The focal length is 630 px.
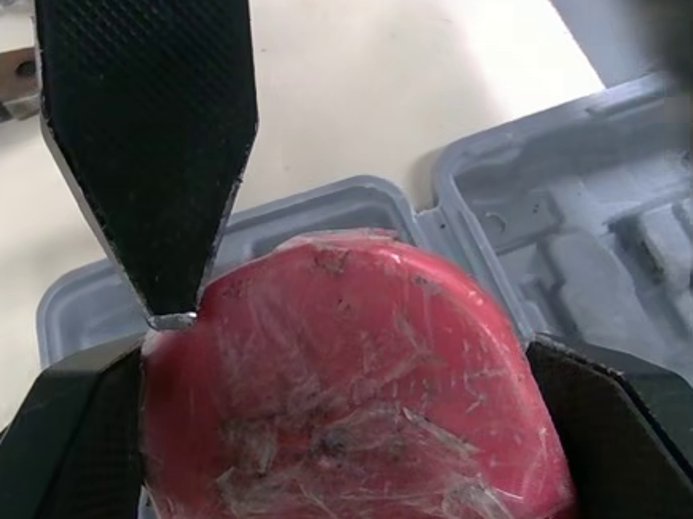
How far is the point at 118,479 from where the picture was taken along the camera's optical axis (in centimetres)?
7.8

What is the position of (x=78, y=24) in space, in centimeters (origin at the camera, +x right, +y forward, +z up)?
(-3.3, 7.6, 2.9)

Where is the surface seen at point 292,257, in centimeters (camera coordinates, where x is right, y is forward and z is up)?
(-0.7, 8.5, 0.0)

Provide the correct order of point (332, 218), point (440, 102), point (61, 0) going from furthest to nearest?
point (440, 102) → point (332, 218) → point (61, 0)

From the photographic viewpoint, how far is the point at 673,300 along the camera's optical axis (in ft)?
0.630

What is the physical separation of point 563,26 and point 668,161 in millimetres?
72

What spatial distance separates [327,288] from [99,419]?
33 millimetres

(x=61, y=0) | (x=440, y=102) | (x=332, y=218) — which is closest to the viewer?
(x=61, y=0)

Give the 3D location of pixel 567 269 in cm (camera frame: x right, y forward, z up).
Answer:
(6.5, 19.3, -0.3)

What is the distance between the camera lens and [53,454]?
0.198 feet

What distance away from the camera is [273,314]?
0.084 meters

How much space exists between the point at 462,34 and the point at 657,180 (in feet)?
0.301

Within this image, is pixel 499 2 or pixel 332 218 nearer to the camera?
pixel 332 218

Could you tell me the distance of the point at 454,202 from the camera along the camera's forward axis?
0.196 meters

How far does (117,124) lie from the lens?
78 mm

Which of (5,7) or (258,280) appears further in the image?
(5,7)

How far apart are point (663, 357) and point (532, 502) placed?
123mm

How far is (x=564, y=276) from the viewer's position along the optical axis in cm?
19.2

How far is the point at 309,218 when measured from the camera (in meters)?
0.192

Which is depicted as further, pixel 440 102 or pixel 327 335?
pixel 440 102

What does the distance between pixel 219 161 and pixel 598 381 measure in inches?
2.25

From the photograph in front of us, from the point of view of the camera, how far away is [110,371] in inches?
3.08
